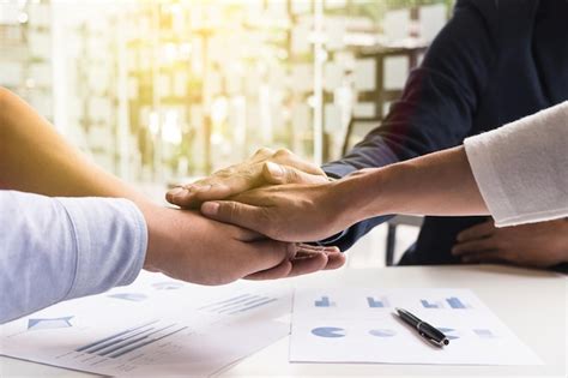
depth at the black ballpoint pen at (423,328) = 1073 millimeters
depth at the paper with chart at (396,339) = 1056 millimeters
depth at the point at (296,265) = 1237 millimeters
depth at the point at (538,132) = 1083 millimeters
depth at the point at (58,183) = 1226 millimeters
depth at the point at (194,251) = 1084 millimeters
